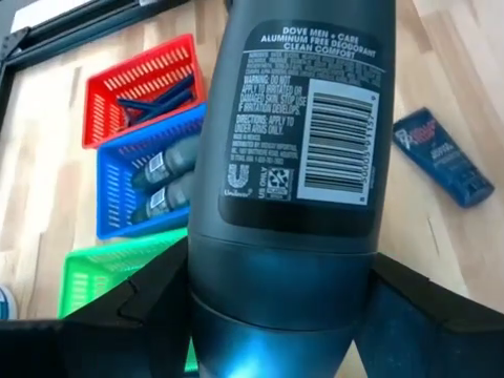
[request] Which way should the wrist shift in the image, left or right, to go from hovering above the dark grey deodorant bottle near [301, 158] to hovering above the navy tube?
a. right b. left
[reply] a
[request] If two balls were rolled at equal speed straight from the camera, one to the navy tube and one to the dark grey deodorant bottle near [301, 158], which object would be hit first, the dark grey deodorant bottle near [301, 158] or the navy tube?
a. the dark grey deodorant bottle b. the navy tube
[reply] a
[request] Which side of centre, right or left, is the only one the navy tube is present in?
a. right b. left
[reply] a
